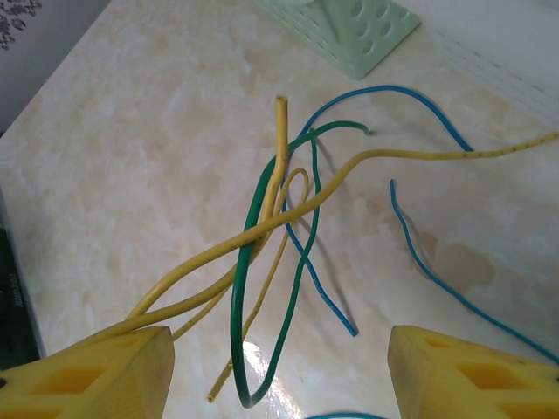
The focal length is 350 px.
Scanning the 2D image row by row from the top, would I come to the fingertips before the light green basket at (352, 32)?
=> No.
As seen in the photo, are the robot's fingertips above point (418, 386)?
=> Yes.
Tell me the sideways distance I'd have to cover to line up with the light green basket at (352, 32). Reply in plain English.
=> The lateral offset of the light green basket from the gripper fingertips is 0.041 m right.
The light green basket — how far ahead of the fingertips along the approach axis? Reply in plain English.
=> In the pointing direction, the distance still to close between the jaws and the light green basket is 0.148 m.
